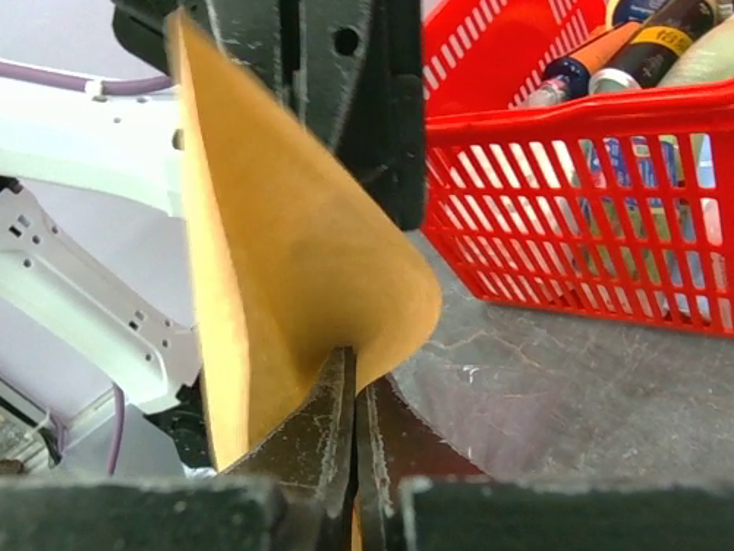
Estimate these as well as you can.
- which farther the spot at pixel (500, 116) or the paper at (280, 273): the spot at pixel (500, 116)
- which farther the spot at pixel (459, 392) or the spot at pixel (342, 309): the spot at pixel (459, 392)
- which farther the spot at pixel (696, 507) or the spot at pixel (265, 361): the spot at pixel (265, 361)
